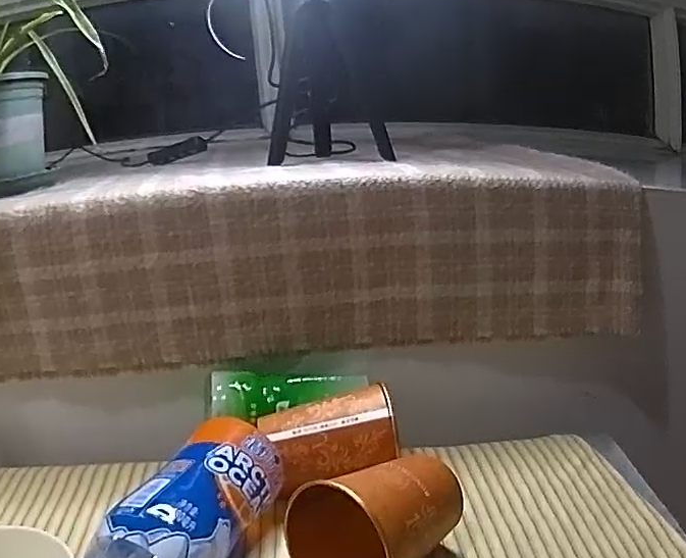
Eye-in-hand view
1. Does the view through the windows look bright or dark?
The view through the windows looks dark.
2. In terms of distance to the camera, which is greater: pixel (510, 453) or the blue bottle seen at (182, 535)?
Pixel (510, 453)
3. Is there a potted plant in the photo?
Yes, there is a potted plant at the upper left.
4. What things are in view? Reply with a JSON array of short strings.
["potted plant", "black tripod legs", "black cable", "plaid cloth", "windows", "green translucent object", "bottle with blue label", "two orange-brown cups", "striped cushion or mat", "pale rounded object"]
